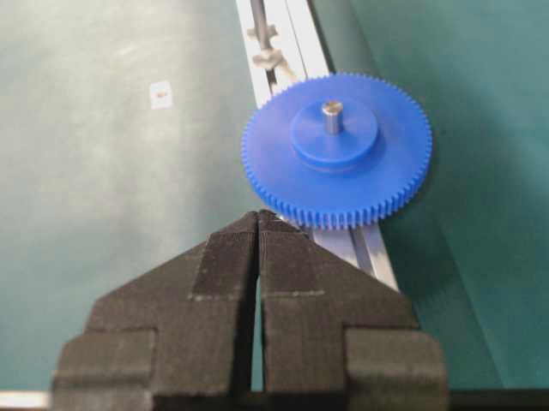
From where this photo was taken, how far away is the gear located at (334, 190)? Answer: 12.6 in
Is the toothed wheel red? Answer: No, the toothed wheel is blue.
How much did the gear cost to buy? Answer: The photo can't show what the gear cost.
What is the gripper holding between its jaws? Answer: The gripper isn't holding anything between its jaws.
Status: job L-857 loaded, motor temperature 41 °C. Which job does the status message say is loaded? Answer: The loaded job is L-857.
